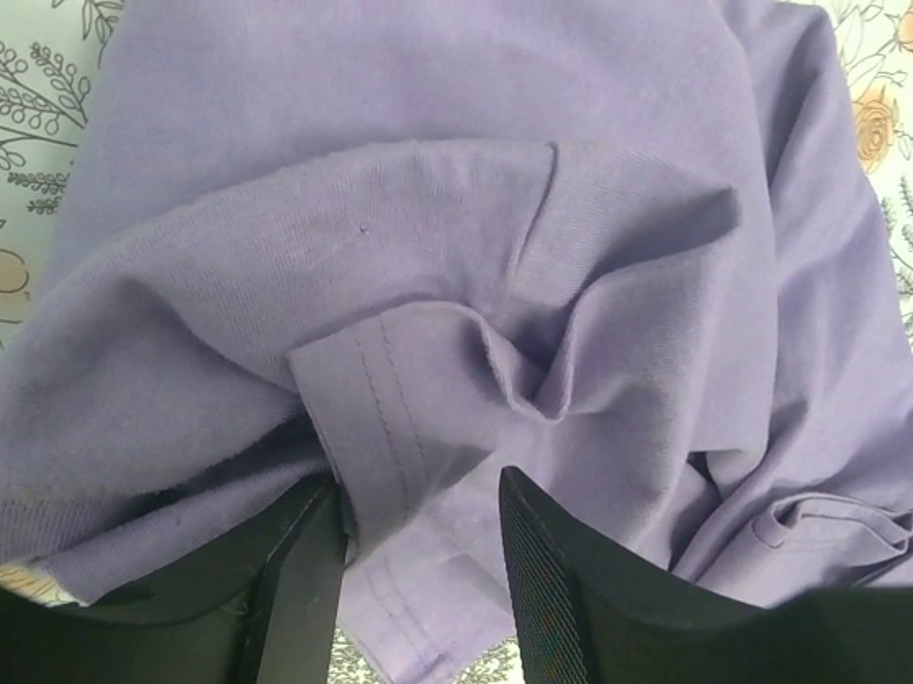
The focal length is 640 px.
Operator: Quick sanity check: is the fabric at <483, 236> closer than 4 centimeters to the end effector tips? Write 1 for yes and 0 for no.
Robot: 0
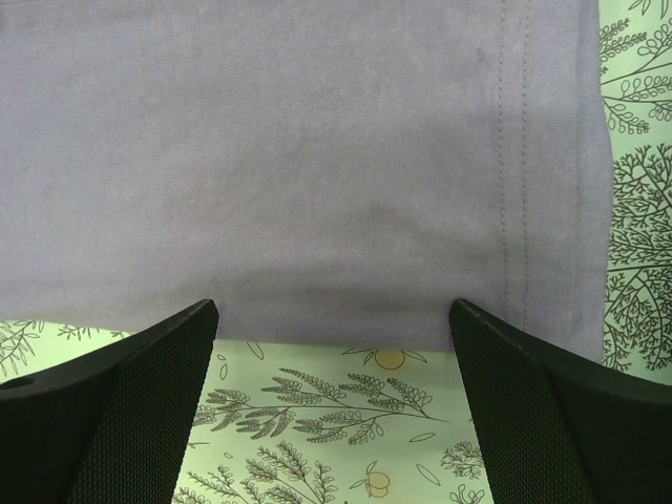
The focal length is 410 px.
Operator: Quick sanity check: is the fabric at <330, 168> closer than 8 centimeters to the end effector tips? Write 1 for yes and 0 for no.
Robot: 1
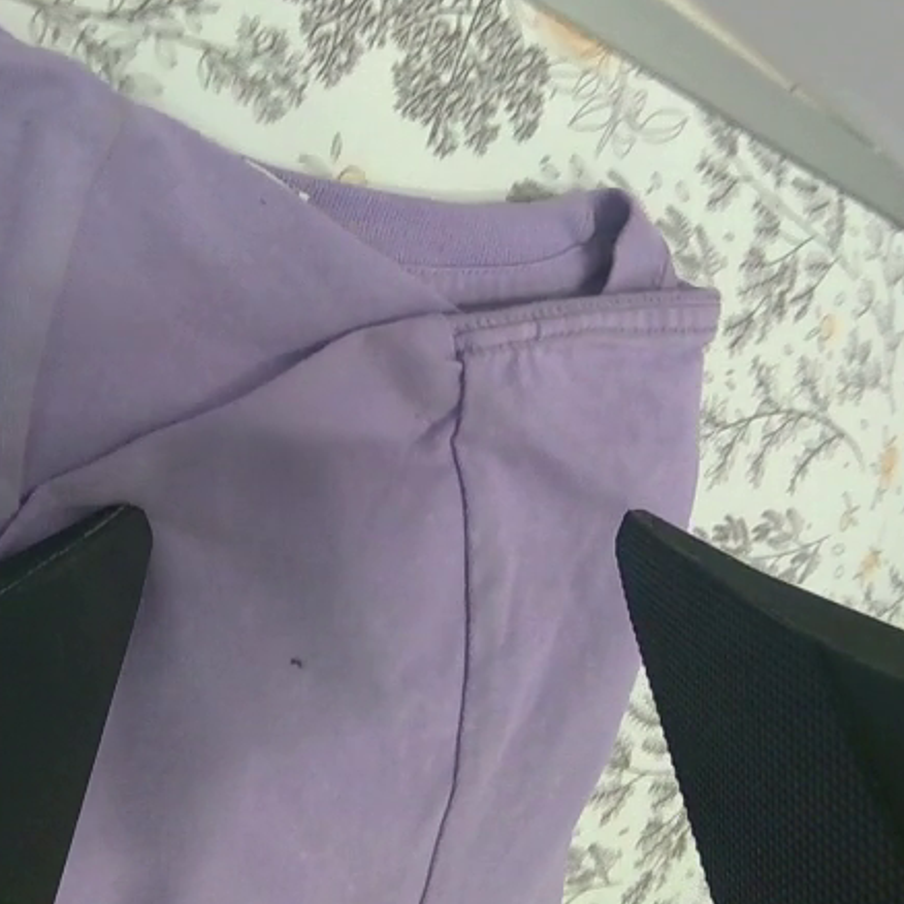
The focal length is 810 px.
Operator: Quick sanity check: is the fabric at <386, 417> closer than 2 centimeters to the end effector tips? Write 1 for yes and 0 for no.
Robot: 0
